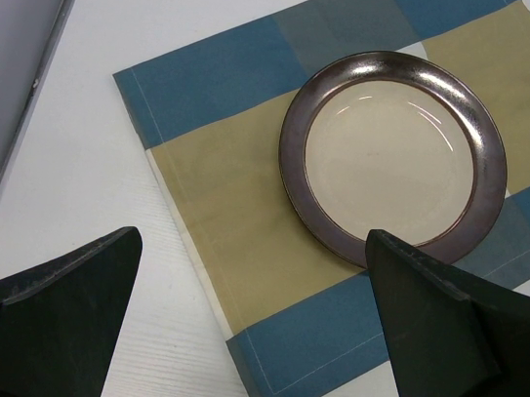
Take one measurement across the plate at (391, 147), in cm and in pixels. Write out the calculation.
True size ≈ 22.2 cm
Edges: (279, 163), (503, 153)
Size in the image = √((503 − 279)² + (163 − 153)²) = 224 px
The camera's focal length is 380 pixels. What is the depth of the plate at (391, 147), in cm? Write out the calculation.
Depth = focal length × true size ÷ size in the image = 380 × 22.2 ÷ 224 = 37.7 cm
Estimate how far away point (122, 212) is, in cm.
36.3
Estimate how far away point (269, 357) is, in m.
0.341
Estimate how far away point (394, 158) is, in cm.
38.2
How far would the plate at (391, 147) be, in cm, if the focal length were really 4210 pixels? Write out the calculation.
Depth = focal length × true size ÷ size in the image = 4210 × 22.2 ÷ 224 = 417.2 cm
